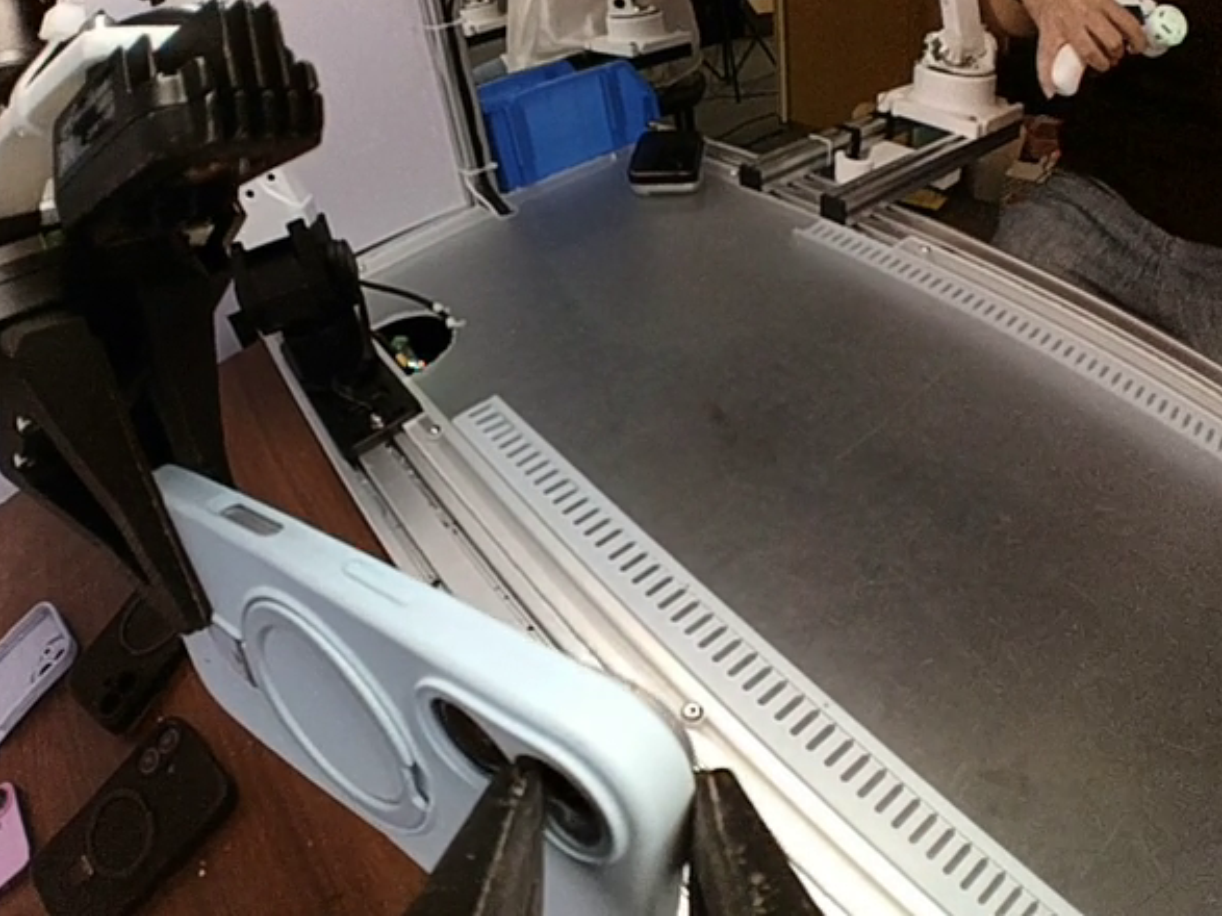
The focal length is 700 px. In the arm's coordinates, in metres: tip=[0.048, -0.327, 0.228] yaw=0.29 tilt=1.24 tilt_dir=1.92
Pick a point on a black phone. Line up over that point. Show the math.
Black phone: pixel (142, 823)
Where the gripper would land: (616, 800)
Error right in the picture ≈ -0.292 m
Error up in the picture ≈ 0.029 m (as if seen from straight overhead; perspective puts the point's pixel below the landing spot)
Picture right, in the arm's axes = (cos(yaw), sin(yaw)) = (cos(0.29), sin(0.29)) = (0.958, 0.286)
Picture up, in the arm's axes = (-sin(yaw), cos(yaw)) = (-0.286, 0.958)
Move = error right × picture right + error up × picture up = -0.292 × (0.958, 0.286) + 0.029 × (-0.286, 0.958) = (-0.288, -0.056) m
New position = tip + move = (0.048, -0.327) + (-0.288, -0.056) = (-0.240, -0.383) m
Distance to move = √((-0.288)² + (-0.056)²) = 0.293 m
Lined up before the move (within 0.02 m)? 0.293 ≥ 0.02, so no
